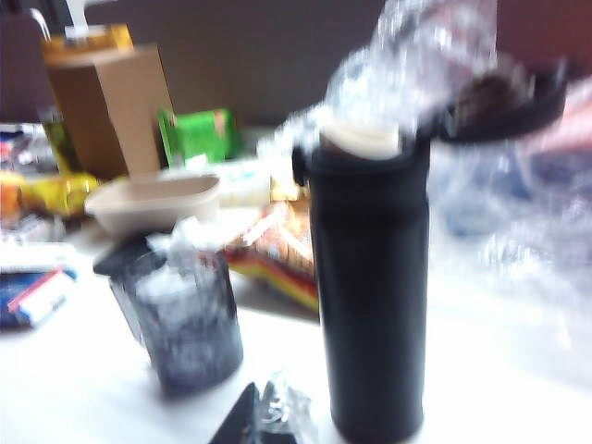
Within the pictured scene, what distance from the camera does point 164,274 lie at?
1.151ft

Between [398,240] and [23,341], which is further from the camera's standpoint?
[23,341]

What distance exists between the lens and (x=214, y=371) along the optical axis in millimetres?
330

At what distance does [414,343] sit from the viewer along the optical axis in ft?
0.797

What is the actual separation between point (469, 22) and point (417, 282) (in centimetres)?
38.5

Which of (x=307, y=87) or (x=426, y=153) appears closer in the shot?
(x=426, y=153)

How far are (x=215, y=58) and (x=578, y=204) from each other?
733 mm

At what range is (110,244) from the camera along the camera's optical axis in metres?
0.582

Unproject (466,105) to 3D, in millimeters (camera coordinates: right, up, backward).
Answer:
(74, 52, -190)

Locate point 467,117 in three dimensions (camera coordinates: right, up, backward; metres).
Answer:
(0.072, 0.045, -0.184)

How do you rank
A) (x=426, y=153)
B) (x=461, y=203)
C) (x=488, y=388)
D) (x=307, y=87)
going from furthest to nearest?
(x=307, y=87), (x=461, y=203), (x=488, y=388), (x=426, y=153)

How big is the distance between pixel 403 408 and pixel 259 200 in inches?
16.88

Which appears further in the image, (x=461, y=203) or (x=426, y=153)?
(x=461, y=203)

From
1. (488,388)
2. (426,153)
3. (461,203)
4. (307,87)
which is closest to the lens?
(426,153)

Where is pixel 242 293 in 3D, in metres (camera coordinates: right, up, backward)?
(-0.062, -0.077, -0.446)

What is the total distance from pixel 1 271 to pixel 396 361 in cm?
46.9

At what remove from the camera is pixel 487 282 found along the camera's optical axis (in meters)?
0.412

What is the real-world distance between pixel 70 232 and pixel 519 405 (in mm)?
610

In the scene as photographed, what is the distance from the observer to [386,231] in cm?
20.3

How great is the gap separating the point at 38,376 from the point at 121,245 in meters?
0.215

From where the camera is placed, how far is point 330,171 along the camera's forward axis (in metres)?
0.198

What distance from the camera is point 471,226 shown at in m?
0.447

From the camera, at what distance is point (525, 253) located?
331 mm
